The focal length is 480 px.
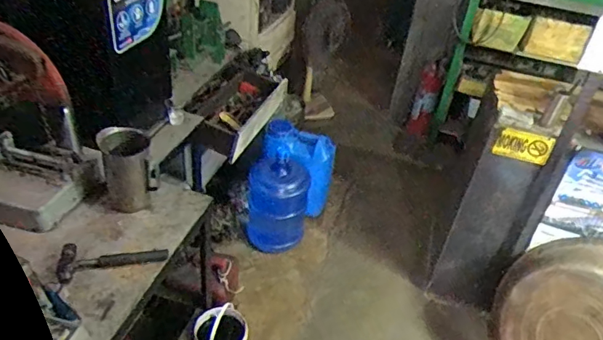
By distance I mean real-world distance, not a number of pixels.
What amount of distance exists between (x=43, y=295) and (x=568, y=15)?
2.587 m

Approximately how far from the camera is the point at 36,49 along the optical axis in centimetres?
114.1

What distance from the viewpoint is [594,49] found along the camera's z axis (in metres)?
1.414

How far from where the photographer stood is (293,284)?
199.8 cm

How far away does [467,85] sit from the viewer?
275.2 centimetres

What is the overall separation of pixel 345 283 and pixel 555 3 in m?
1.713

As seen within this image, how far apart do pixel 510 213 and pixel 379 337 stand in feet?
2.235

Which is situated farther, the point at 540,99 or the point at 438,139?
the point at 438,139

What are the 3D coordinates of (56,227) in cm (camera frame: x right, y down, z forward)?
(-60.4, 14.2, 119.5)

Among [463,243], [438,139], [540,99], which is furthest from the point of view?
[438,139]

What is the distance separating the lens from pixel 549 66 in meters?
2.596

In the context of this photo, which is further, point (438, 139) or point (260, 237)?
point (438, 139)

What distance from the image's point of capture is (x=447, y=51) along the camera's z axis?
2.794m

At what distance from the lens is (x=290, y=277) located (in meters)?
2.021

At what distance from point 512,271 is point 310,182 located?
0.871 metres

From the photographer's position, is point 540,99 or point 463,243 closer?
point 540,99

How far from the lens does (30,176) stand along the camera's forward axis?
1255mm

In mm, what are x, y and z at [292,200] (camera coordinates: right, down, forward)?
(-37, 125, 1995)

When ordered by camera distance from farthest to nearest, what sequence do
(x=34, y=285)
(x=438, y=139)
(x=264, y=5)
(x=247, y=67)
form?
(x=438, y=139), (x=264, y=5), (x=247, y=67), (x=34, y=285)

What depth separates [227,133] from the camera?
5.781 ft

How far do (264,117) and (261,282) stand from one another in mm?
671

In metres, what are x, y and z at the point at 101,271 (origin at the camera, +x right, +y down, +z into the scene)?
(-0.457, 0.232, 1.109)

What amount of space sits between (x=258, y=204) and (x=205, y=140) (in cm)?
40.2
